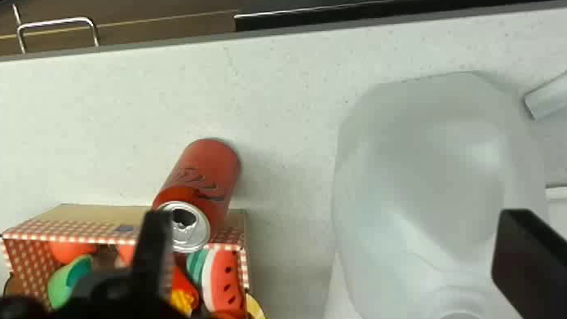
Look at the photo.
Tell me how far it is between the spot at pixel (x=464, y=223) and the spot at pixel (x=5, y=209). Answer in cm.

approx 57.0 centimeters

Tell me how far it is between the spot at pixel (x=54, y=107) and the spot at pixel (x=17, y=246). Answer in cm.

approx 15.9 centimeters

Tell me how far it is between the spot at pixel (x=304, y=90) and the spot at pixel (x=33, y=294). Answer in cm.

approx 38.5 centimeters

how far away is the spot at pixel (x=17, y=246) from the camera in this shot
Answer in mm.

Close to 622 millimeters.

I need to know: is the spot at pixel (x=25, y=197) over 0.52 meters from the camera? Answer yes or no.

yes

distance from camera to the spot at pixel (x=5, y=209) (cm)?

Looks like 72.6 centimeters.

